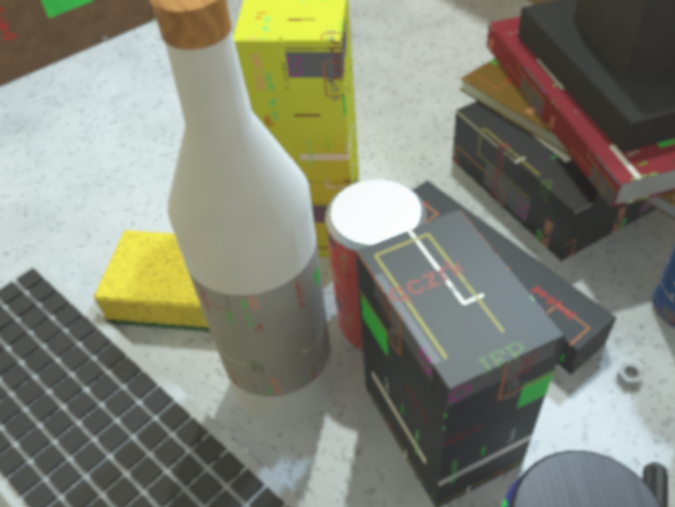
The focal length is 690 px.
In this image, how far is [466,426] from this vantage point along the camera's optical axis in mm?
367

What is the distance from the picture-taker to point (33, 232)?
0.636 m

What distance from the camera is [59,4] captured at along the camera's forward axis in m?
0.780

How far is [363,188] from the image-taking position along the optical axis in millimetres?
468

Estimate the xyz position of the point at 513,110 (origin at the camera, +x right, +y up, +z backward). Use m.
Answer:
(0.151, 0.121, -0.593)

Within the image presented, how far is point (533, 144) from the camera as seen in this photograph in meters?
0.580

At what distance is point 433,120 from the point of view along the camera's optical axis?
0.704 metres

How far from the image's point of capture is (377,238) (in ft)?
1.435

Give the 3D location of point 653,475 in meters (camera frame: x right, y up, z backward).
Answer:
(0.203, -0.142, -0.430)

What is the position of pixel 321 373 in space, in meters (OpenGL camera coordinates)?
(-0.011, -0.082, -0.471)

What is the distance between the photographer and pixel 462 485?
0.430 m

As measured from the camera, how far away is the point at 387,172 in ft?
2.159
